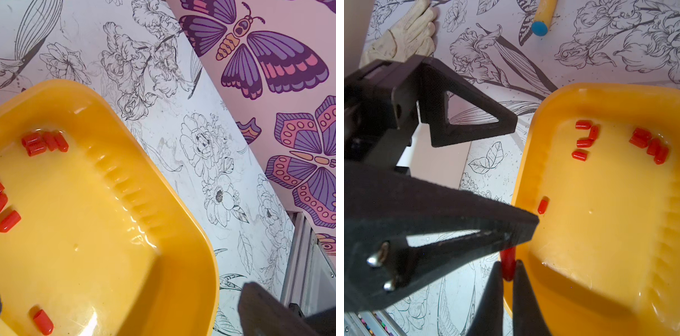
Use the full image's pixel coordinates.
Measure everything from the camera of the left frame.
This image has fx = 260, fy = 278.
Could you check if the spot at pixel (77, 23) is closer to the camera than 200mm? Return JSON.
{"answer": false}
how far is it the spot at pixel (251, 142) to the spot at pixel (305, 294)
[mm] Return JSON.
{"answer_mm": 294}
What's the depth to the spot at pixel (202, 289) in mm? Return JSON.
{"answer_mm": 270}
Does the spot at pixel (251, 142) or the spot at pixel (46, 181) sit farther from the camera? Return JSON.
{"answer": "spot at pixel (251, 142)"}
More than 200mm between the camera and the spot at pixel (178, 244)? Return JSON.
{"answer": true}
Between the spot at pixel (77, 23) and the spot at pixel (46, 181), what's the distance in mm? Return JSON.
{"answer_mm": 204}
In this picture, how far from the camera is the spot at pixel (20, 212) in mm? Return JSON.
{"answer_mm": 203}
Estimate the real-world distance between the spot at pixel (202, 289) and the spot at pixel (20, 212). [mm] Return JSON.
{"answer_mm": 186}
